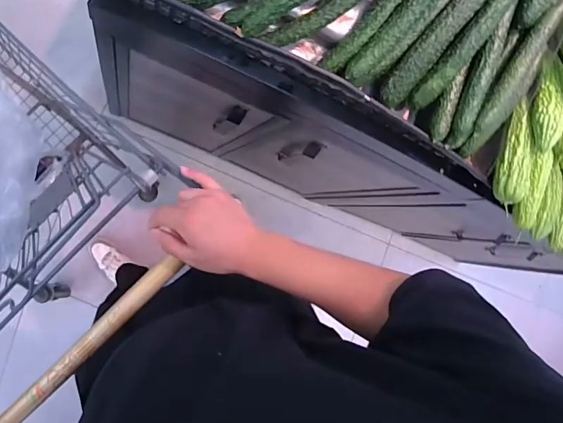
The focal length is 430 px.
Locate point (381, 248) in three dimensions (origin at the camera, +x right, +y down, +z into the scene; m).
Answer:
(0.436, 0.166, 1.856)

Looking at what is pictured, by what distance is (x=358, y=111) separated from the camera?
2.291 ft

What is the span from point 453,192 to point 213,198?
1.928 ft

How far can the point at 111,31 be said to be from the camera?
646mm

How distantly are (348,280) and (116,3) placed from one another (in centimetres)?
52.0

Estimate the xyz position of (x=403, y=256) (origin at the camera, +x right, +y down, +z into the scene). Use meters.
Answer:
(0.555, 0.213, 1.907)

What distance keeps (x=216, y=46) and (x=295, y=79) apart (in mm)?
136

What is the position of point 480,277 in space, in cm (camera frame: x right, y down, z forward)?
(104.7, 36.9, 208.9)

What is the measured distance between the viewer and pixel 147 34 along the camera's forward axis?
64.5cm

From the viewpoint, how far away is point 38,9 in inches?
53.97

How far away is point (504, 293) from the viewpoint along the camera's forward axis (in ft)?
7.280

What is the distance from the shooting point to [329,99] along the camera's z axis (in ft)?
2.268

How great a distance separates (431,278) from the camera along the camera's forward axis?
400 mm

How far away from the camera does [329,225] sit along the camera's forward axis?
1.808 meters

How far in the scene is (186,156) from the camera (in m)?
1.401

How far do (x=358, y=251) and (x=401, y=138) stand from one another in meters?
1.279
